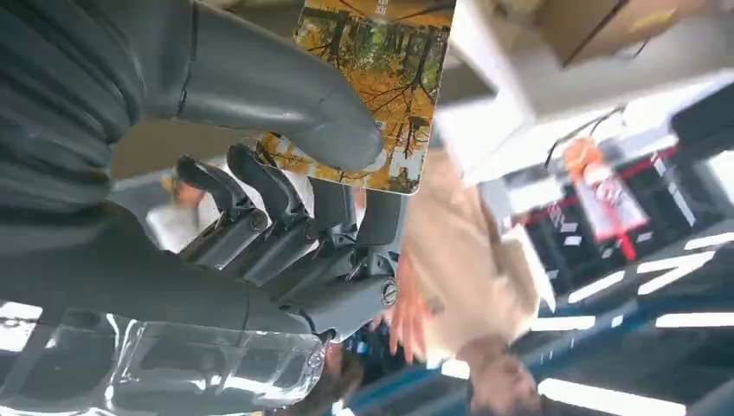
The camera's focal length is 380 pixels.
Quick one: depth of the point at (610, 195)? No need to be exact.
About 26 in
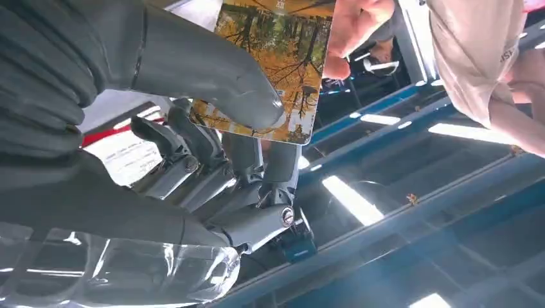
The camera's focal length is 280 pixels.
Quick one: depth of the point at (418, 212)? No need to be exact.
About 91 in
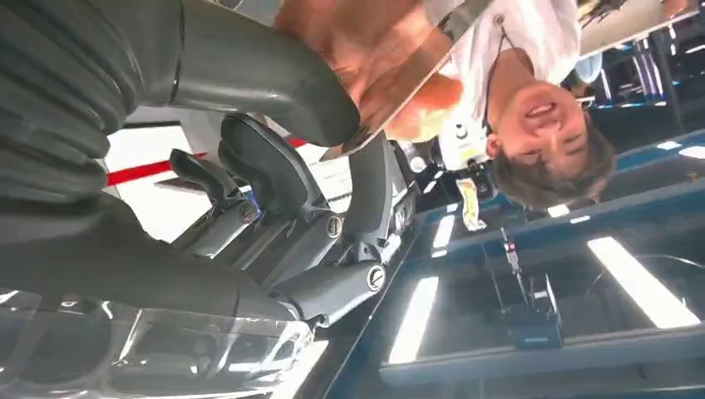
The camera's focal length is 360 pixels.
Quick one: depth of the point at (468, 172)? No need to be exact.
About 81 in
